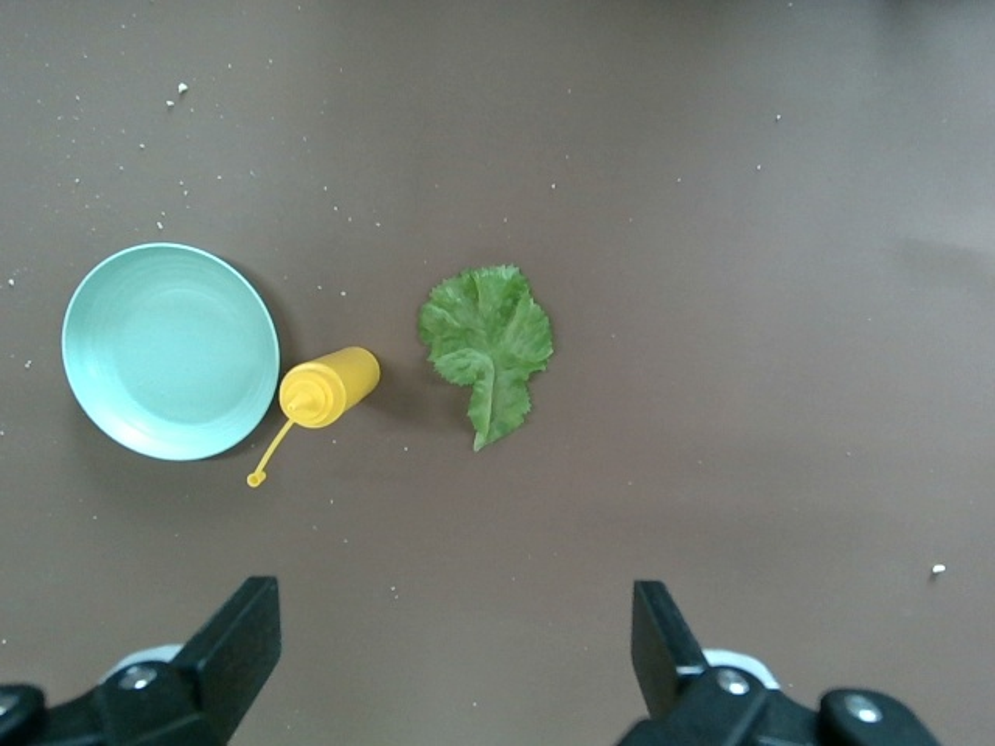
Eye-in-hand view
> If the arm is centered on the yellow squeeze bottle located at x=322, y=387 and needs to be centered on the lettuce leaf, does it move right or left in the camera view?
Right.
> To crop the lettuce leaf out of this picture while leaving the yellow squeeze bottle located at x=322, y=387 in, which edge, right or left, should the crop come from?
Right.
